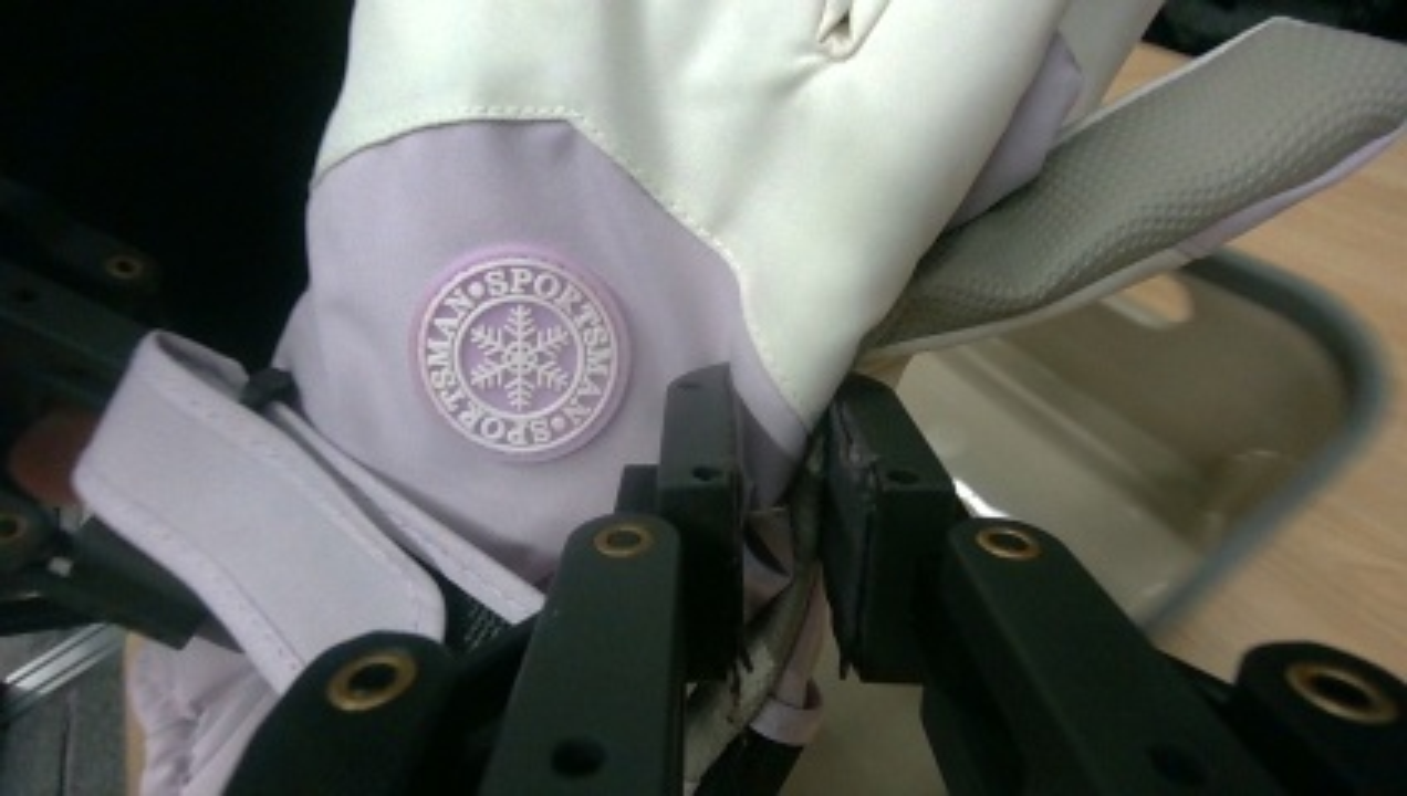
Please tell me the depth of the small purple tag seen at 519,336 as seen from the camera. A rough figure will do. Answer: The camera is 10 cm from the small purple tag seen at 519,336.
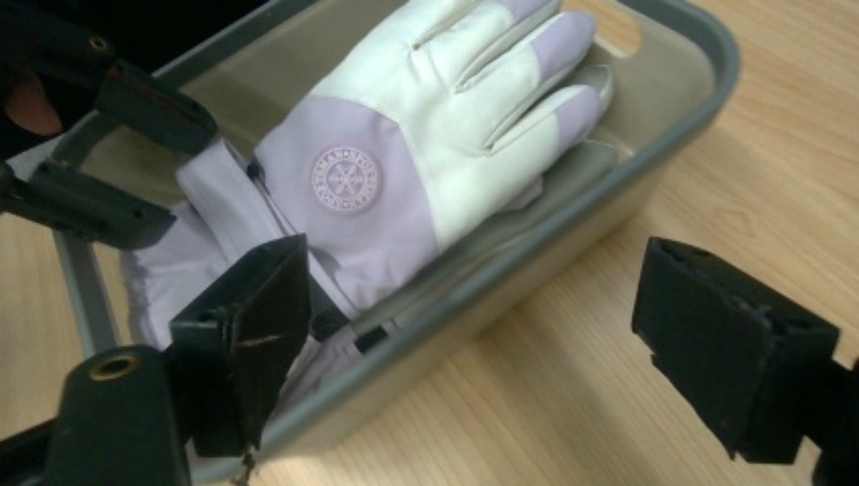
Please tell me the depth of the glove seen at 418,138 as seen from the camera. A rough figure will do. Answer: The camera is 19 cm from the glove seen at 418,138.
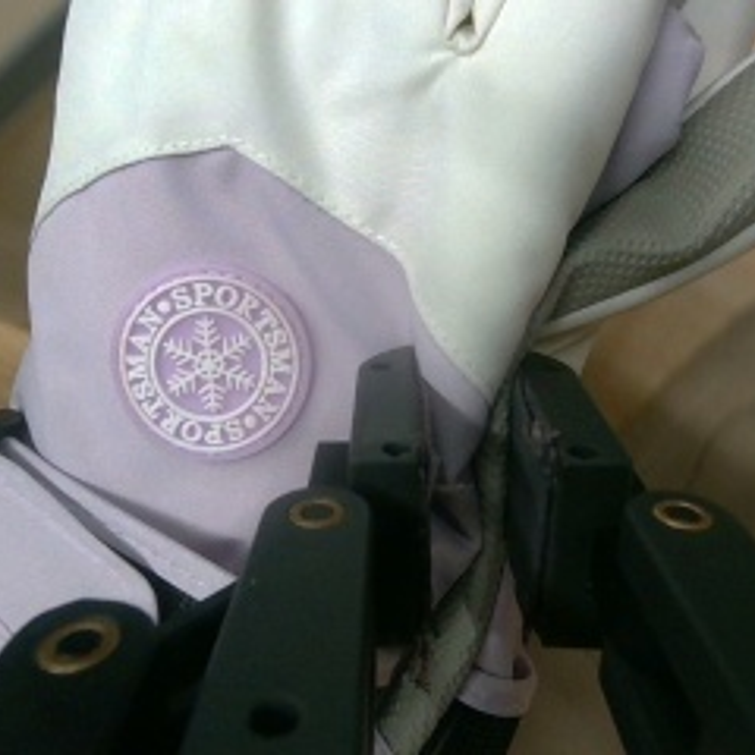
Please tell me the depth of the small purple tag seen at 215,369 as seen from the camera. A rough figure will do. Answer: The camera is 11 cm from the small purple tag seen at 215,369.
